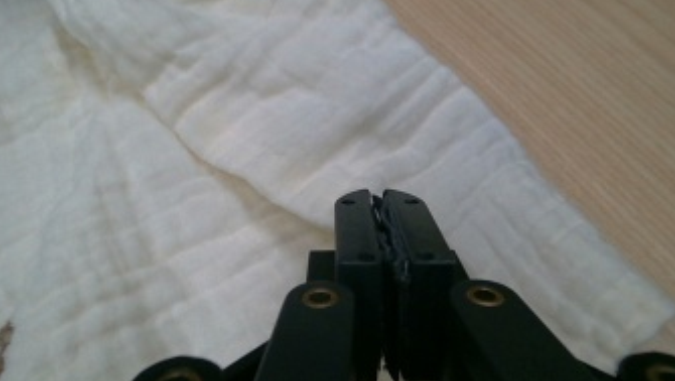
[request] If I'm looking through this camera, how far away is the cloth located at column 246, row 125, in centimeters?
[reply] 13.8 cm
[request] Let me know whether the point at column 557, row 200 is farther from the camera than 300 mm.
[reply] no
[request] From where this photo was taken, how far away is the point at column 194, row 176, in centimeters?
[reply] 13.5 cm
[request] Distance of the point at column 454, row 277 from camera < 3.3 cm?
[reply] no
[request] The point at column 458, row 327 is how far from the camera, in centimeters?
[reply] 6.4 cm
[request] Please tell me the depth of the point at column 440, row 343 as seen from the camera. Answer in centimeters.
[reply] 7.3 cm
